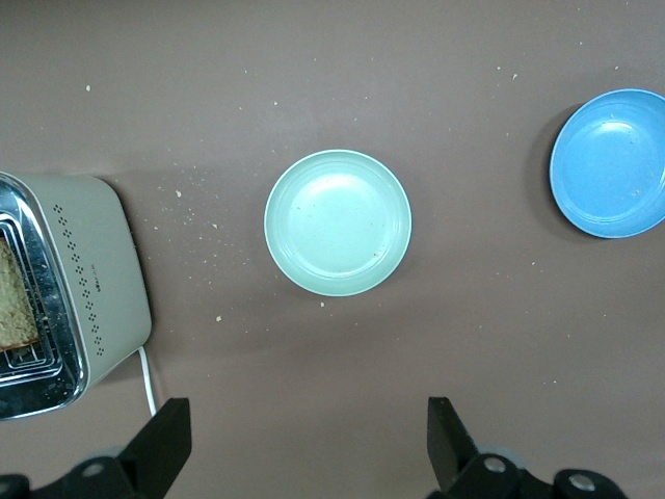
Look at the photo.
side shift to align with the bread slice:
29.8 cm left.
